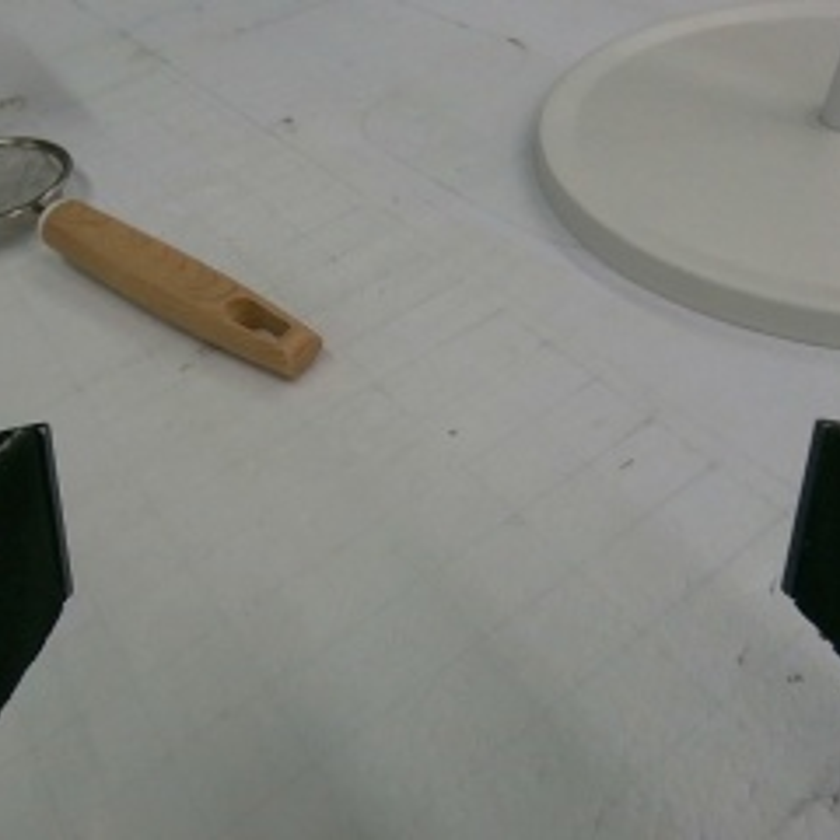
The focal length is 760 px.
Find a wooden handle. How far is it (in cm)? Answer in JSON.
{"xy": [159, 278], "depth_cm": 23.9}
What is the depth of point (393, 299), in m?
0.24
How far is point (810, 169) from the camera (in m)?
0.24
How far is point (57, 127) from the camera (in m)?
0.36
